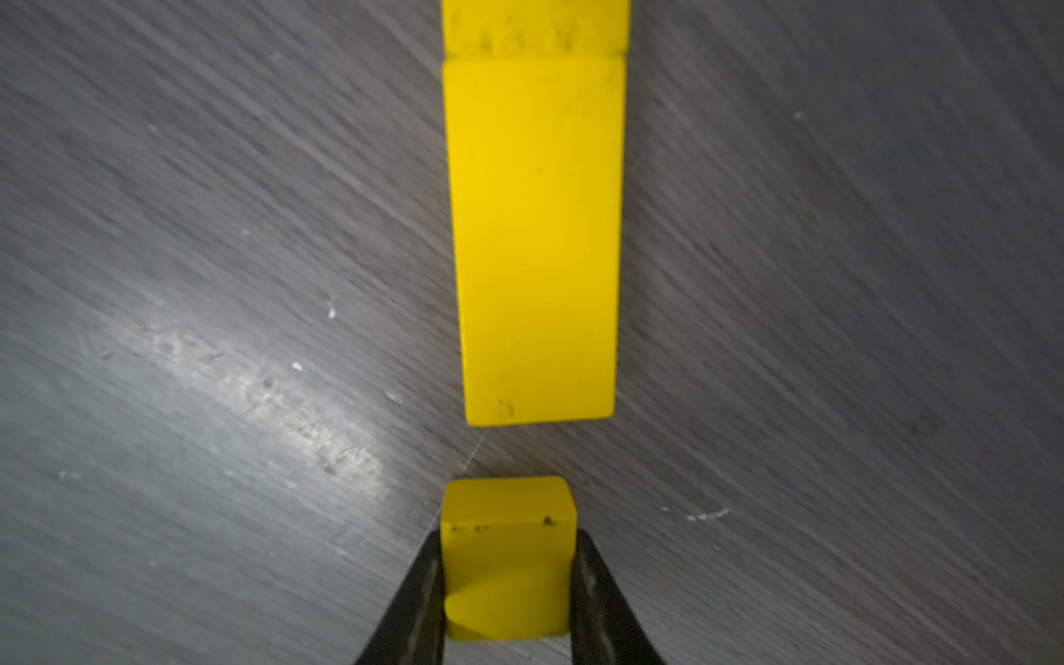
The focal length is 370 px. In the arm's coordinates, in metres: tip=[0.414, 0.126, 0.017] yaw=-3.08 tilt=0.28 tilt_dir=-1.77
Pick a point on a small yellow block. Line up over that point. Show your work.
Small yellow block: pixel (509, 567)
Going straight down, the gripper lands at: (518, 547)
Offset right in the picture ≈ -0.003 m
Offset up in the picture ≈ 0.007 m (measured in the arm's xy plane; from this camera angle, the point appears below the landing spot)
Picture right, in the arm's axes = (cos(yaw), sin(yaw)) = (cos(-3.08), sin(-3.08)) = (-0.998, -0.062)
Picture up, in the arm's axes = (-sin(yaw), cos(yaw)) = (0.062, -0.998)
Move = offset right * picture right + offset up * picture up = -0.003 * (-0.998, -0.062) + 0.007 * (0.062, -0.998) = (0.003, -0.007) m
New position = tip + move = (0.414, 0.126) + (0.003, -0.007) = (0.417, 0.119) m
Length of the move = sqrt(0.003^2 + (-0.007)^2) = 0.008 m
Lined up before the move (within 0.02 m)? 0.008 < 0.02, so yes
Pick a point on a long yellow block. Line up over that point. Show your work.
Long yellow block: pixel (535, 243)
Going straight down, the gripper lands at: (518, 547)
Offset right in the picture ≈ 0.002 m
Offset up in the picture ≈ 0.070 m
Picture right, in the arm's axes = (cos(yaw), sin(yaw)) = (cos(-3.08), sin(-3.08)) = (-0.998, -0.062)
Picture up, in the arm's axes = (-sin(yaw), cos(yaw)) = (0.062, -0.998)
Move = offset right * picture right + offset up * picture up = 0.002 * (-0.998, -0.062) + 0.070 * (0.062, -0.998) = (0.002, -0.070) m
New position = tip + move = (0.414, 0.126) + (0.002, -0.070) = (0.416, 0.056) m
Length of the move = sqrt(0.002^2 + (-0.070)^2) = 0.070 m
Lined up before the move (within 0.02 m)? 0.070 >= 0.02, so no
